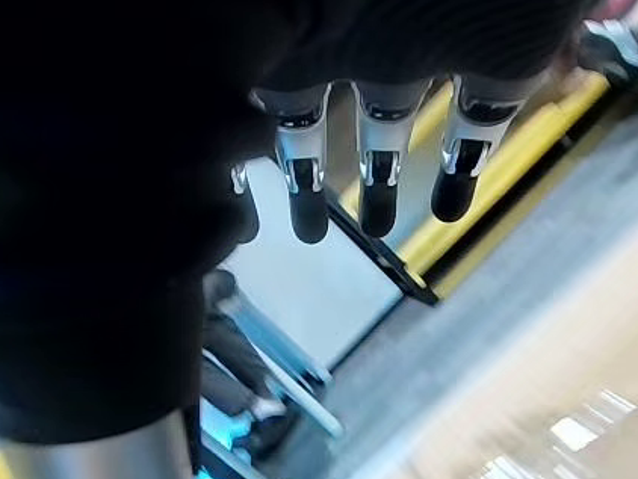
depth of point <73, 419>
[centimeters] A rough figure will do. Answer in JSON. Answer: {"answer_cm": 7}
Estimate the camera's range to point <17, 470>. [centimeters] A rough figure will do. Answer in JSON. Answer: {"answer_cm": 7}
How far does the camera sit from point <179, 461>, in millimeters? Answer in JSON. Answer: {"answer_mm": 81}
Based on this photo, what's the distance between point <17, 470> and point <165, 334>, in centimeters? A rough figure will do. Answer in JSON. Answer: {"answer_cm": 3}
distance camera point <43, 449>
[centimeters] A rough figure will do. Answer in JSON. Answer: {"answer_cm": 7}
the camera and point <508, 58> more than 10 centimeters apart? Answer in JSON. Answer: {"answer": false}
